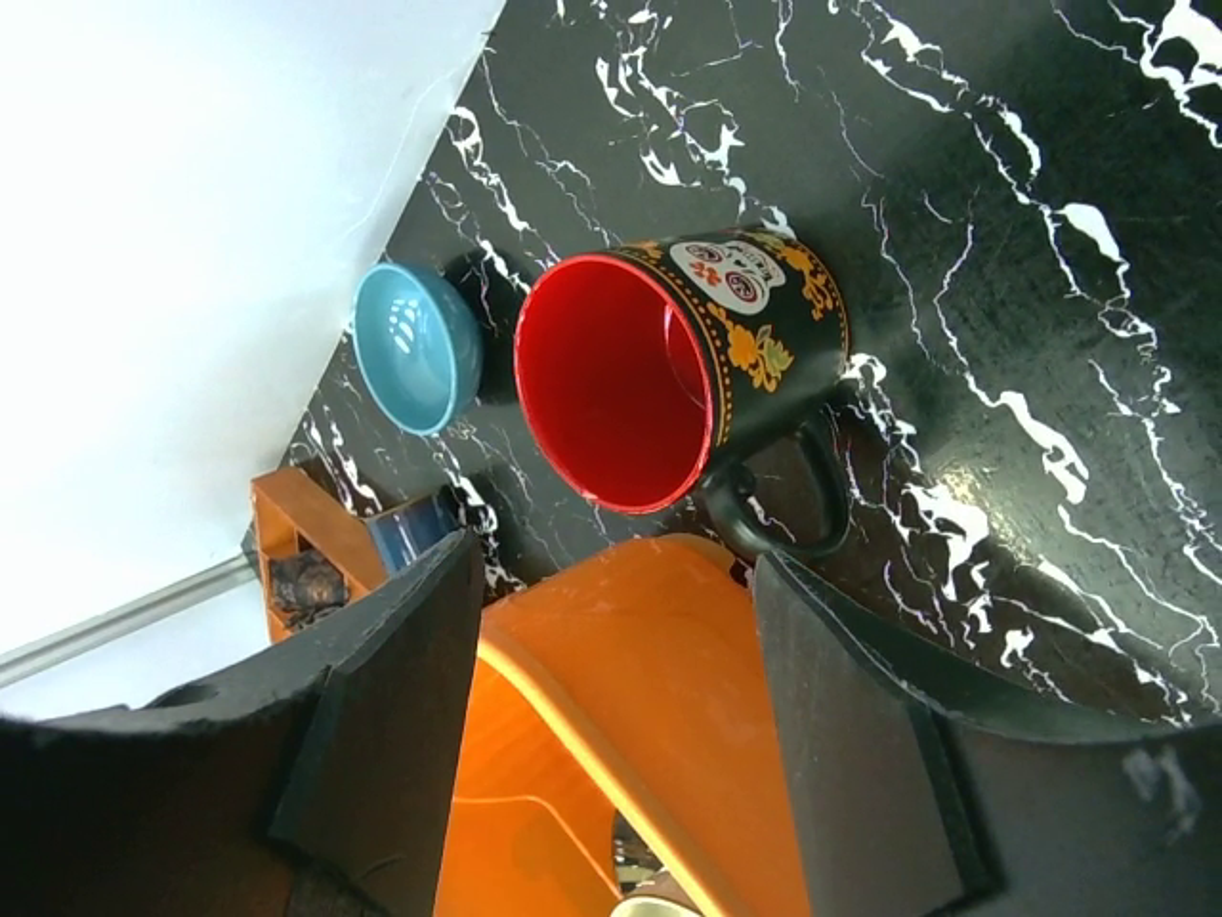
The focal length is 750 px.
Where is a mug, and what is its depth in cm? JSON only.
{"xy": [669, 358], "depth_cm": 38.7}
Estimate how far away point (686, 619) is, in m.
0.363
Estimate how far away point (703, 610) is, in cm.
37.3
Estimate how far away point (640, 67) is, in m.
0.366
